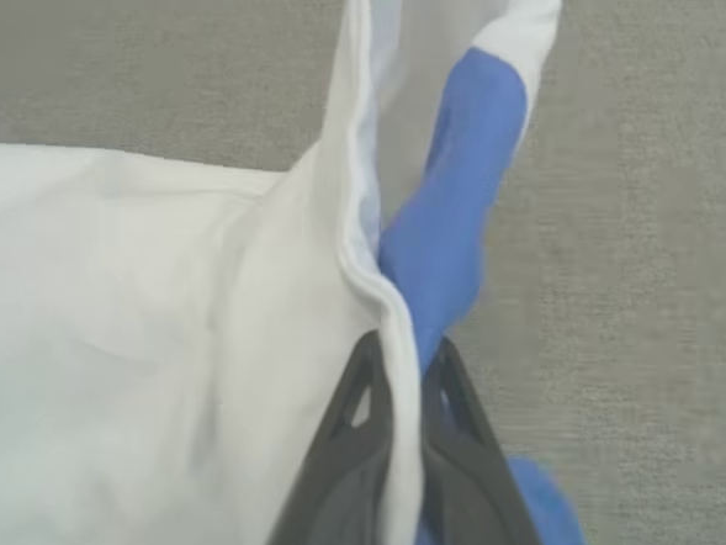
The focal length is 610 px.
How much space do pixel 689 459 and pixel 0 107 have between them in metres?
0.325

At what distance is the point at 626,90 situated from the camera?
0.259m

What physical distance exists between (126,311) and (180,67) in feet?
0.450

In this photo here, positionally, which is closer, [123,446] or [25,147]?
[123,446]

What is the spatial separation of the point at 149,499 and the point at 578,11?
0.904 ft

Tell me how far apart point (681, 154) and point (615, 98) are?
0.038 metres

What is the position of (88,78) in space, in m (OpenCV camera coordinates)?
(-0.130, -0.092, 0.295)

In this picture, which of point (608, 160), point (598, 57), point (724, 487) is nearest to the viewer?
point (724, 487)

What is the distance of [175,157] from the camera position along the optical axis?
263mm

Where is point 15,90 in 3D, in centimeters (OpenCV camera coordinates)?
(-16.7, -8.7, 29.8)

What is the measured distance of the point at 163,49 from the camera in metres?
0.299

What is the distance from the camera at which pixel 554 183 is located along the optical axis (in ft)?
0.783

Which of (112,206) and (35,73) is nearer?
(112,206)

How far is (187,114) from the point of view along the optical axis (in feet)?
0.904

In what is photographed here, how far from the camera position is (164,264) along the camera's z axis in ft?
0.706

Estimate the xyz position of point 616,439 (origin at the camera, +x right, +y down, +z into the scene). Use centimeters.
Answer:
(8.2, 5.4, 19.2)

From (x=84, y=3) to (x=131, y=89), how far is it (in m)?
0.079

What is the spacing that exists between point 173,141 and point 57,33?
109 mm

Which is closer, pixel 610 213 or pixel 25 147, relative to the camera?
pixel 610 213

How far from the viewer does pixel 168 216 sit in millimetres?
226

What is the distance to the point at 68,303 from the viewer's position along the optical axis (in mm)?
213

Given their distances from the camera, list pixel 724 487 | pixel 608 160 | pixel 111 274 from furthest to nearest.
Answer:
pixel 608 160
pixel 111 274
pixel 724 487

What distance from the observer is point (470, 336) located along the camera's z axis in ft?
0.697
